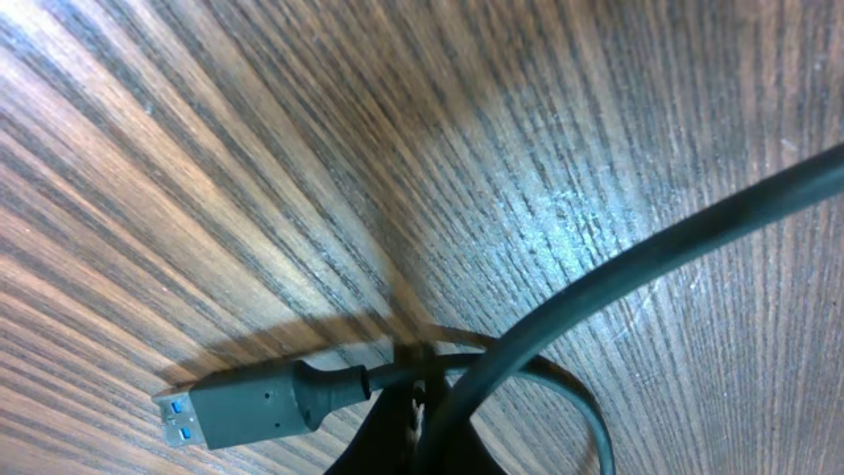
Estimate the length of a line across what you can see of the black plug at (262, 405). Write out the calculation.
Real span ≈ 1.6 cm
Opposite edges: (256, 365), (268, 438)
Apparent span = √((268 − 256)² + (438 − 365)²) = 74 px
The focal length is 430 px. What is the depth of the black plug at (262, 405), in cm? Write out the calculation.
Distance from the camera = focal length × real span / apparent span = 430 × 1.6 / 74 = 9.3 cm
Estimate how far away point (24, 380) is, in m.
0.092
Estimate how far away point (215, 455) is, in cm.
11.9
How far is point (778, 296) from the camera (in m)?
0.083
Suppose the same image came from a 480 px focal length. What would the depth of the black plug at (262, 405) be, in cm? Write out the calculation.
Distance from the camera = focal length × real span / apparent span = 480 × 1.6 / 74 = 10.4 cm
